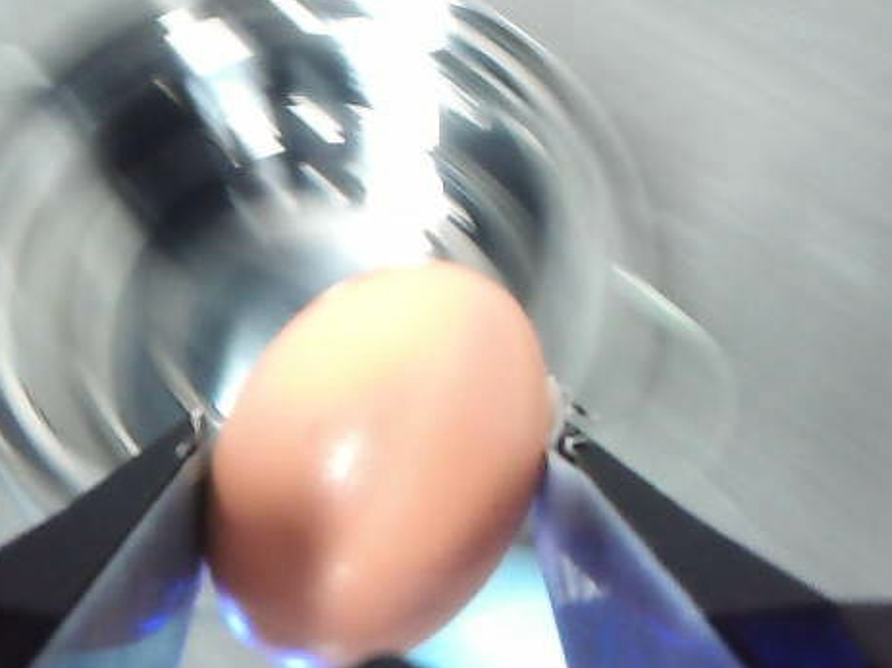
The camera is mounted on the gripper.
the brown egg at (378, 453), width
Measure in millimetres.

approx. 40 millimetres

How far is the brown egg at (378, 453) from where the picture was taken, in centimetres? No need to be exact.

approx. 10 centimetres

